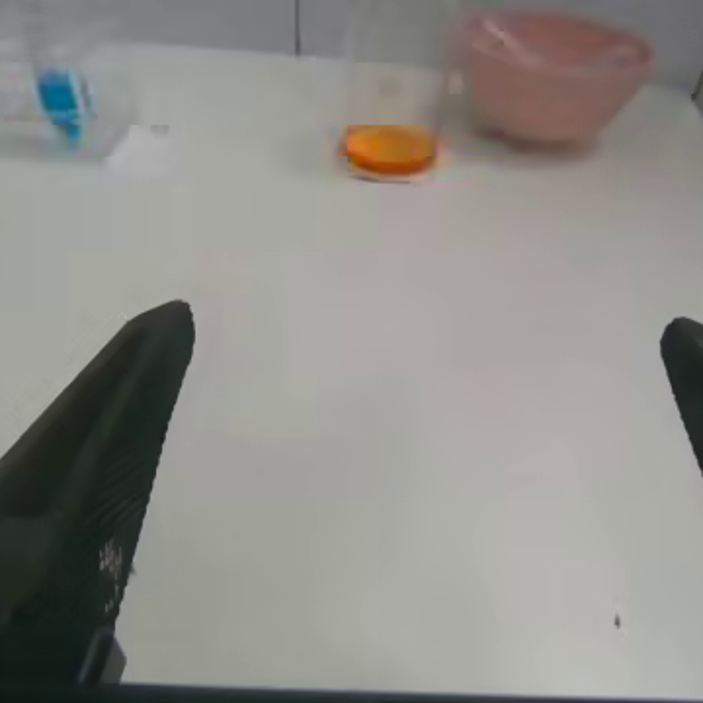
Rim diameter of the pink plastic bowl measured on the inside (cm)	14.0cm
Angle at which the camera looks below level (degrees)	43°
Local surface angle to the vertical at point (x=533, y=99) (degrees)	17°
